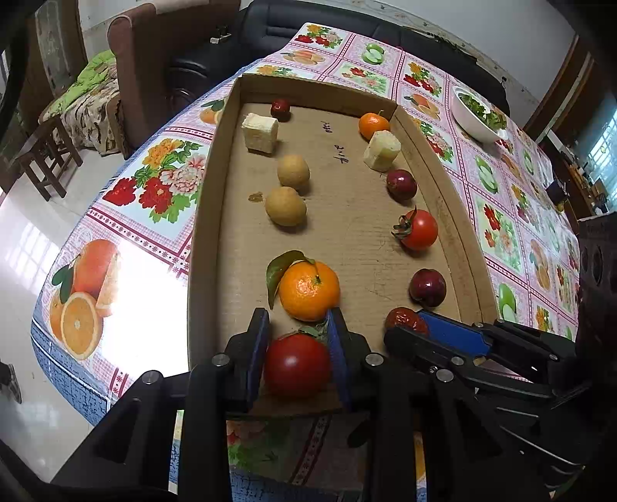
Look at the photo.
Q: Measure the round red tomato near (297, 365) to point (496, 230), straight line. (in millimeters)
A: around 301 millimeters
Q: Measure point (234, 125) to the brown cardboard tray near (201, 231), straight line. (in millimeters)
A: around 142 millimeters
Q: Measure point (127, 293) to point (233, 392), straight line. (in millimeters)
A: around 113 millimeters
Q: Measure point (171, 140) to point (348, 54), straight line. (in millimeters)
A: around 416 millimeters
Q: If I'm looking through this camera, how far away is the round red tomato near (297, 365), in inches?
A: around 3.9 inches
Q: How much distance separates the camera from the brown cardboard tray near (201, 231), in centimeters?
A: around 12.3 centimeters
